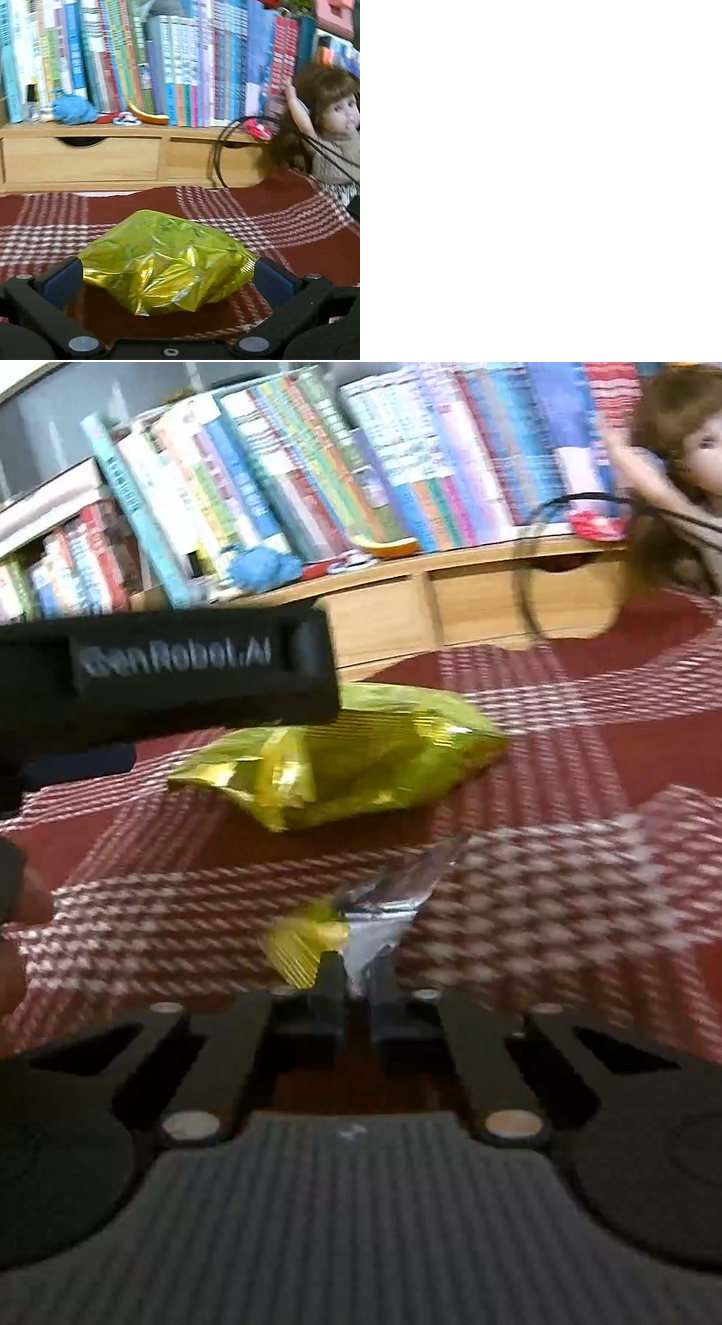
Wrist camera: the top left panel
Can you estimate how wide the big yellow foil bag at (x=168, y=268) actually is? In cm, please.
The estimated width of the big yellow foil bag at (x=168, y=268) is 12.9 centimetres.
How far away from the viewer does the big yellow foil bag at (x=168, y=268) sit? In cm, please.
Seen from the camera, the big yellow foil bag at (x=168, y=268) lies at a depth of 20.5 centimetres.
